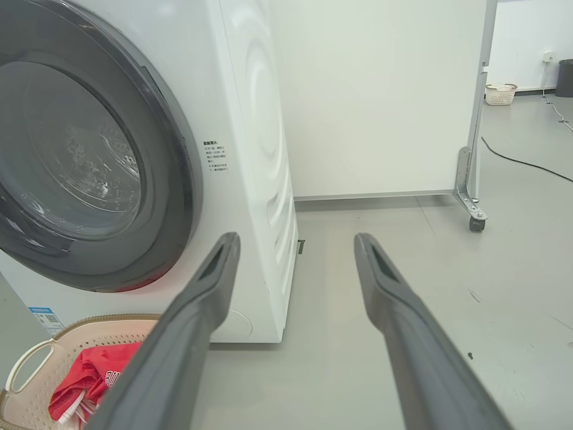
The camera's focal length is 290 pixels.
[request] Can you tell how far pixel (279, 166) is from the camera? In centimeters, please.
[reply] 73.8 cm.
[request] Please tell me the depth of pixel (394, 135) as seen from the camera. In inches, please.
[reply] 38.4 in.
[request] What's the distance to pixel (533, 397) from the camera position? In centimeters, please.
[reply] 45.2 cm.
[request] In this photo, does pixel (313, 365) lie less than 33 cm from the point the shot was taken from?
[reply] No.
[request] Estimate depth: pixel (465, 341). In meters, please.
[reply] 0.566 m.
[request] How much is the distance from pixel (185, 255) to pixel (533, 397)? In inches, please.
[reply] 25.2 in.
